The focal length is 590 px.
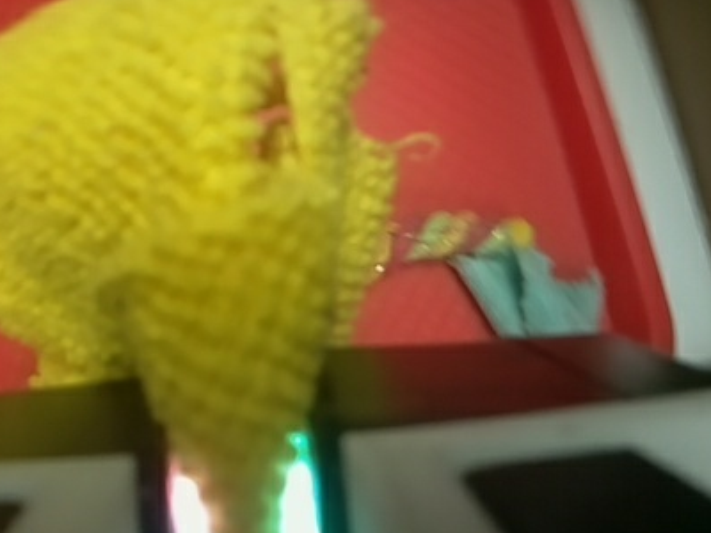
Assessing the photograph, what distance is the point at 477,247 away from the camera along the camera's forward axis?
10.67 inches

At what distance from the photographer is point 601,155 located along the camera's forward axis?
0.899 feet

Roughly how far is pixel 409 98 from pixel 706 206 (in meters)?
0.159

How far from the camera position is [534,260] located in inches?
10.63

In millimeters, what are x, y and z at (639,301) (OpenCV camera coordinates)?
(123, 15, 275)

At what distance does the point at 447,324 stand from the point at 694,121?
160 mm

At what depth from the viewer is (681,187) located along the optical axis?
0.307 meters

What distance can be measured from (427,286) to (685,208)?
140 millimetres

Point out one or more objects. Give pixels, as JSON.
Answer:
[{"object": "yellow cloth", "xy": [148, 192]}]

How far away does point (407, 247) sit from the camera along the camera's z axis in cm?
26.6

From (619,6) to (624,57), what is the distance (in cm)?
2.7

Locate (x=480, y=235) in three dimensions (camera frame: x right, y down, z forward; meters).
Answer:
(0.055, -0.014, 0.272)

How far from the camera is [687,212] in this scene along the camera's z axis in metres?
0.308

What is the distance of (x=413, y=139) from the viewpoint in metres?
0.269

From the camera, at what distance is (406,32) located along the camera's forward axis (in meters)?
0.272
